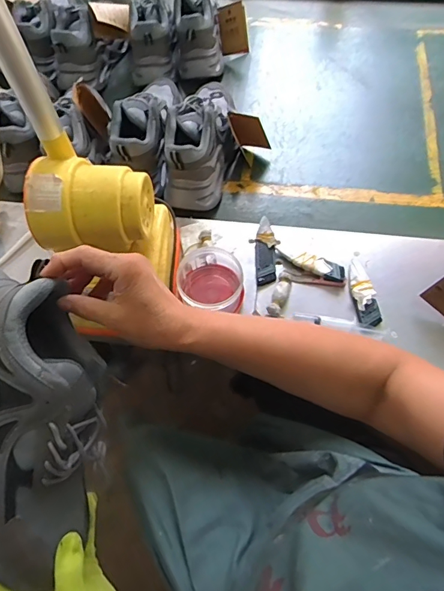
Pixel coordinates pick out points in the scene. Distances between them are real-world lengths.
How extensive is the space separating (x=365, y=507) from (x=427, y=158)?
734 mm

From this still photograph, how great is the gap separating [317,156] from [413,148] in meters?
0.19

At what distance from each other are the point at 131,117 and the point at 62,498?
0.64 metres

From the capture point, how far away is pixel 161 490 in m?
0.65

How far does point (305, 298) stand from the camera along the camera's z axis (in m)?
0.67

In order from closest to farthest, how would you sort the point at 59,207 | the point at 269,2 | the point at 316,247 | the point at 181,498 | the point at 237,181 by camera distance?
the point at 59,207, the point at 181,498, the point at 316,247, the point at 237,181, the point at 269,2

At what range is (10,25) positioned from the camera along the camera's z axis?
0.42 meters

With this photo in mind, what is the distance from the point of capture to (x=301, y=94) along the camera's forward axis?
0.94m

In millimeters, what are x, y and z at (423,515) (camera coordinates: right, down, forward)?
(140, 153, 290)

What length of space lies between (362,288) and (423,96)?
21.61 inches

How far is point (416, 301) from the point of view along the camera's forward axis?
25.72 inches

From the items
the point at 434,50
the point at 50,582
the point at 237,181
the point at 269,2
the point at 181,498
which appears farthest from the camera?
the point at 269,2

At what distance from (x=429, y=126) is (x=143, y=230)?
0.68 metres

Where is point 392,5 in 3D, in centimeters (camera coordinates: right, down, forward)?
(46.1, -78.3, 112.7)

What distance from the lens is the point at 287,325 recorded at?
0.41m

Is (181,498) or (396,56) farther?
(396,56)

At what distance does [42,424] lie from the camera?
1.180 ft

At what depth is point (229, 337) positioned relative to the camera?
0.40 m

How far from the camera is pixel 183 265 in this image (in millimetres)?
681

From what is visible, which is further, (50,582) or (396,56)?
(396,56)

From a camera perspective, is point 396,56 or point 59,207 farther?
point 396,56

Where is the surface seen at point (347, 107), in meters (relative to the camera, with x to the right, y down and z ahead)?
(0.277, -0.416, 0.923)

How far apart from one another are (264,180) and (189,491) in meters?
0.58
